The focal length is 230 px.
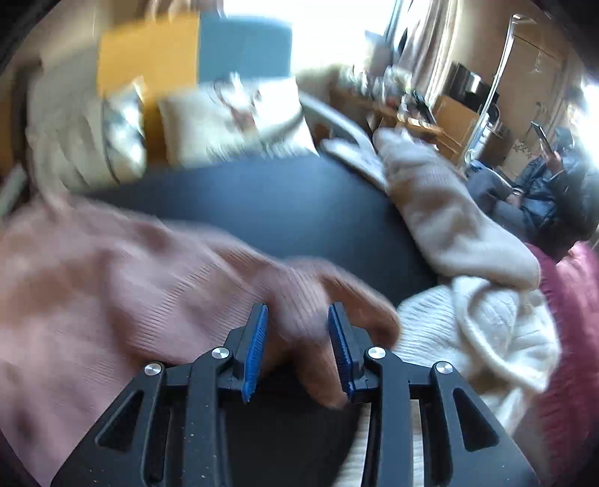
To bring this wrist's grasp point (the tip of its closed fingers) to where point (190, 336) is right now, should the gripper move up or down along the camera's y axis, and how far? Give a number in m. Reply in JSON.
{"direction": "down", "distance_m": 0.023}

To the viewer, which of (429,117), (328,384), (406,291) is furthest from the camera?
(429,117)

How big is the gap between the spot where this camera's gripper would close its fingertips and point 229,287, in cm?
6.3

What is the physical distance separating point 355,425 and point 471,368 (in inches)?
4.33

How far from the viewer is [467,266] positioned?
0.705 ft

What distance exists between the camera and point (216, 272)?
0.562 feet

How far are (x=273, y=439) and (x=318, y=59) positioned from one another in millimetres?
1449

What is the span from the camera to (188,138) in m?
0.578

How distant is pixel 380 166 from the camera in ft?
1.335

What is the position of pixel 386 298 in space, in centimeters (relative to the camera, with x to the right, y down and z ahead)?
(10.0, 5.3, 23.6)

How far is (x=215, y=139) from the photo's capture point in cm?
61.4

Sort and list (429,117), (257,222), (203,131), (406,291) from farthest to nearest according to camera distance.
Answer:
(429,117)
(203,131)
(257,222)
(406,291)

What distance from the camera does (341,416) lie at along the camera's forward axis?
0.154m

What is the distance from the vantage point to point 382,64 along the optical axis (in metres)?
1.075

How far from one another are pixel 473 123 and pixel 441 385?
2.108 m

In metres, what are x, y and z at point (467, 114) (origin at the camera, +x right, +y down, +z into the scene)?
(1.399, -1.116, 1.243)

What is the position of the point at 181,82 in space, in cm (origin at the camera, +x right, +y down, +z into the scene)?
(-40.3, -58.8, 57.3)

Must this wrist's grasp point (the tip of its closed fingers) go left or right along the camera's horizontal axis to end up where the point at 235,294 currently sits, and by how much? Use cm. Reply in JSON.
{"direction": "left", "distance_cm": 4.5}

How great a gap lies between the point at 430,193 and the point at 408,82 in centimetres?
119.2

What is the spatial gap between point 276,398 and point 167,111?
79.0 centimetres

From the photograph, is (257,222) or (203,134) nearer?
(257,222)

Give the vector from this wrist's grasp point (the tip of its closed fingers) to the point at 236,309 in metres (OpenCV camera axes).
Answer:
(-0.044, 0.005, 0.028)

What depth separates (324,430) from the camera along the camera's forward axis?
0.145 m

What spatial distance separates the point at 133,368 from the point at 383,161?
0.478 meters

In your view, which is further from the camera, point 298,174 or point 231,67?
point 231,67

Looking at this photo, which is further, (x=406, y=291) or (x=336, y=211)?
(x=336, y=211)

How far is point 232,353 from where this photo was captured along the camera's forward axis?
7.8 cm
